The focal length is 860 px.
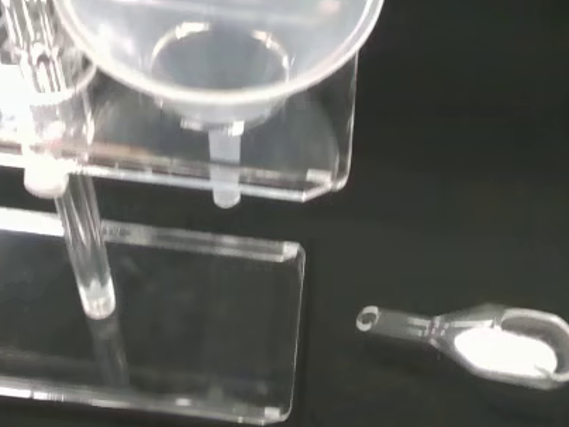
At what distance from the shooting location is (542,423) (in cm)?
41.2

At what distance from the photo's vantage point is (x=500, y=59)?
536 mm

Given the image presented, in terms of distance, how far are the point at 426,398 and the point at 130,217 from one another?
177 mm

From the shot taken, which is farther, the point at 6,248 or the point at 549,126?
the point at 549,126

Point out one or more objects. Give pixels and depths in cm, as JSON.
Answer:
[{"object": "stand", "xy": [200, 165], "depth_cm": 25.4}]

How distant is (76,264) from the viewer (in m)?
0.371

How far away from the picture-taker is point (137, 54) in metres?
0.257

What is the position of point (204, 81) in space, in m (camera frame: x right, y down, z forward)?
(-0.025, -0.041, 0.267)

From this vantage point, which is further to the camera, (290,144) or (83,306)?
(83,306)

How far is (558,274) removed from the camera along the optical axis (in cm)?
45.7

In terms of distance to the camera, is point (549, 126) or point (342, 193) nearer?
point (342, 193)

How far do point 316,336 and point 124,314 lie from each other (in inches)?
3.76

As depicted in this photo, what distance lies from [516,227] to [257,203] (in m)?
0.140

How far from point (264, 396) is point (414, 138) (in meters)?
0.180

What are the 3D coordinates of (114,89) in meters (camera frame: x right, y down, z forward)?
(-0.052, -0.038, 0.266)

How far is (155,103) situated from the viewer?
263 mm

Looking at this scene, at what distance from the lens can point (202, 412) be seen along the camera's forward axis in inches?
15.68

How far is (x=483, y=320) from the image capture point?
16.48 inches
